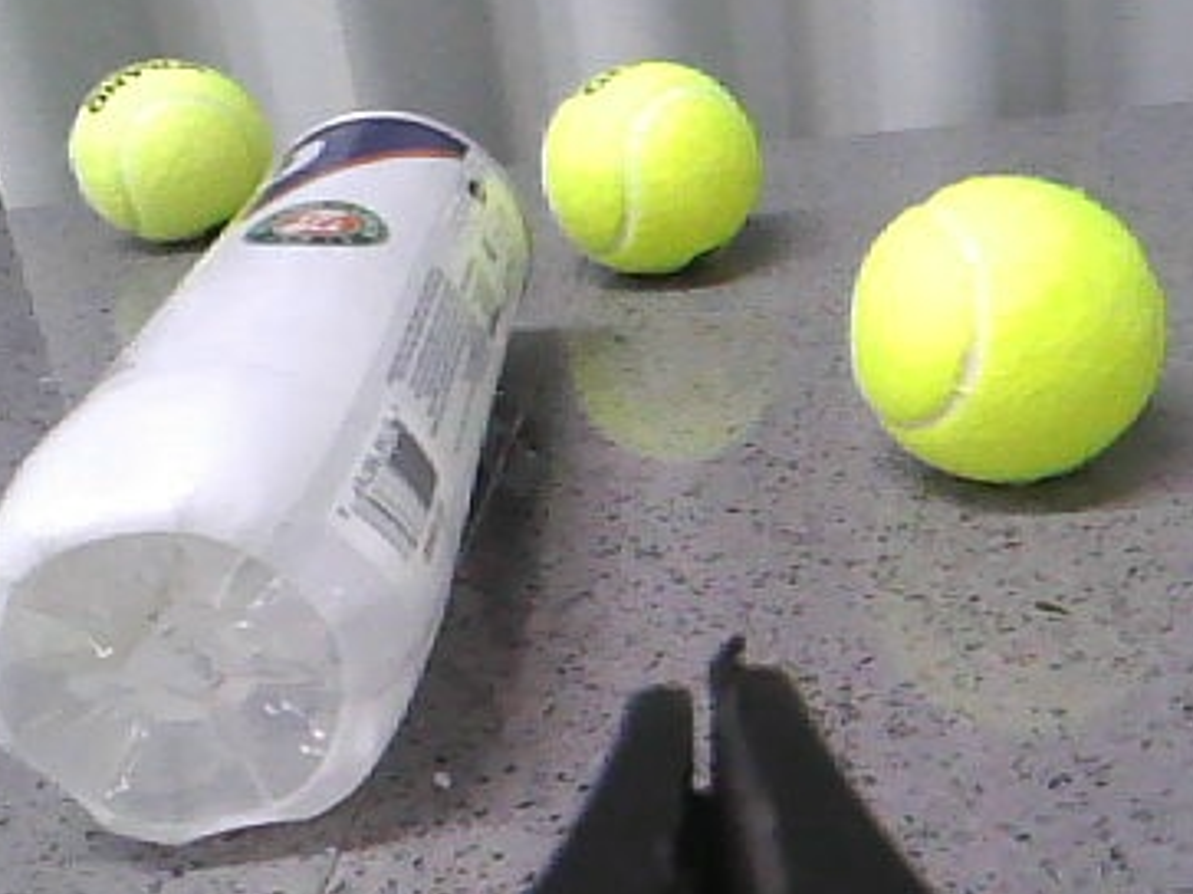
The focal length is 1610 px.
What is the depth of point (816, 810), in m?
0.092
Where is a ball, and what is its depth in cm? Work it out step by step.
Pixel: (1007, 327)
Opposite edges: (849, 330), (1168, 330)
Size in pixels = 1168 - 849 = 319 px
True size ~ 6.7 cm
Depth = focal length * true size / size in pixels = 1610 * 6.7 / 319 = 33.8 cm
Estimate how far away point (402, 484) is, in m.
0.276
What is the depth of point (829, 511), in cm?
35.2
